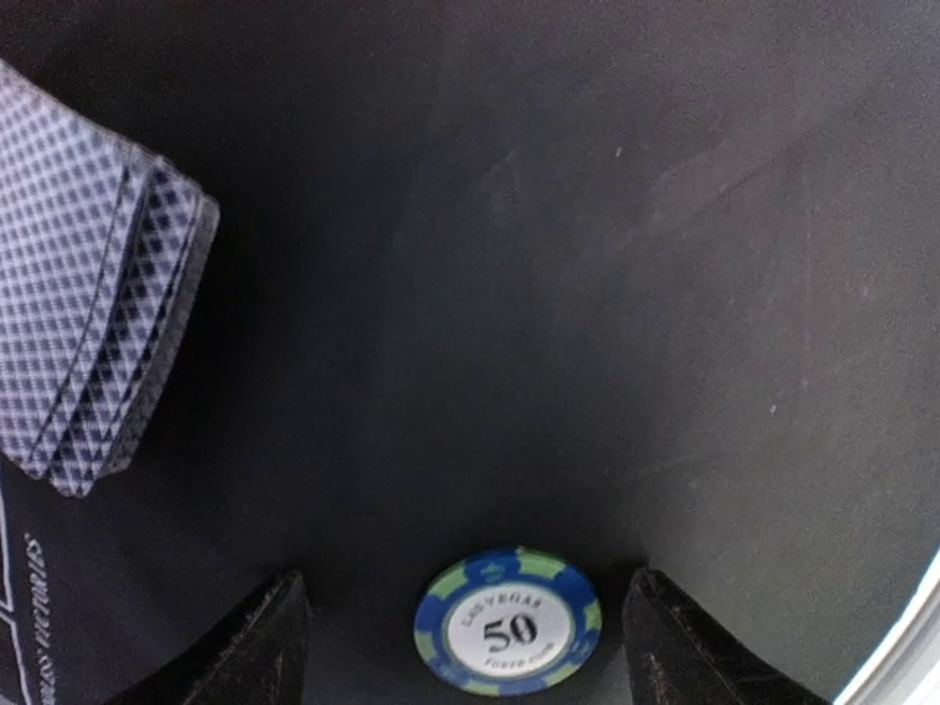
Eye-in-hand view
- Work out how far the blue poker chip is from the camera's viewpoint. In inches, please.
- 3.6in
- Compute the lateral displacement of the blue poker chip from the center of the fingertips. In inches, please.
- 0.3in right
